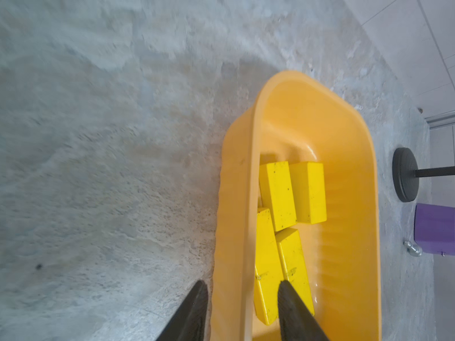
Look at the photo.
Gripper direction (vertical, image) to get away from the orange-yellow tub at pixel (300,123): down.
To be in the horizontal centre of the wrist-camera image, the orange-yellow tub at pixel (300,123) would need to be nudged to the left.
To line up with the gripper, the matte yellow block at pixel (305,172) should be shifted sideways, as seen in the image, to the left.
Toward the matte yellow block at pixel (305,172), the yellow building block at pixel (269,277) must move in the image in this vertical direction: up.
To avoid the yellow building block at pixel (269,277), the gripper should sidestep left.
